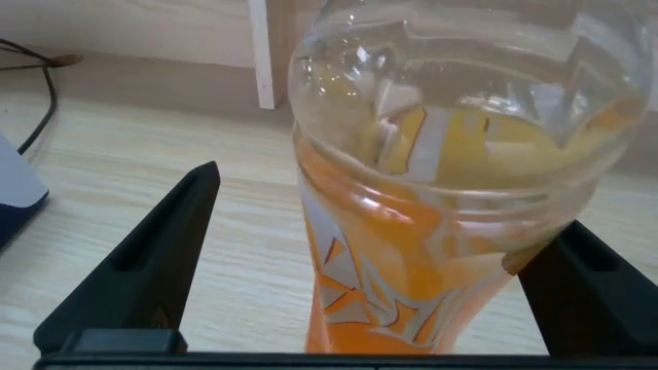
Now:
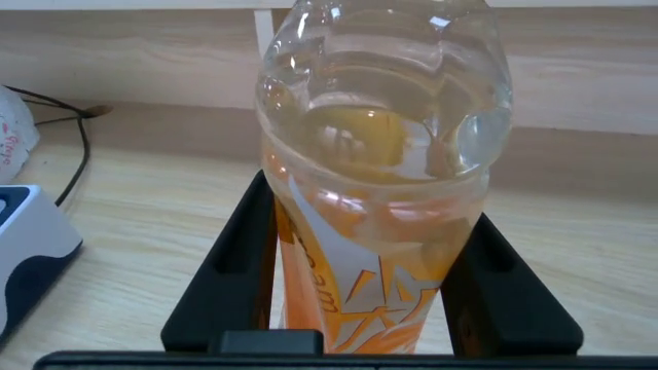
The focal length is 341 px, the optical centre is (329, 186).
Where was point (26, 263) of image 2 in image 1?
out of view
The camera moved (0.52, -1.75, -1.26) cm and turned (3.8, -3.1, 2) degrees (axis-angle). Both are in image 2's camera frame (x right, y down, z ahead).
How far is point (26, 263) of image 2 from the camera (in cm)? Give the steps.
Same point in image 1: out of view, so can't triangulate
Depth by eye ≈ 25.2 cm
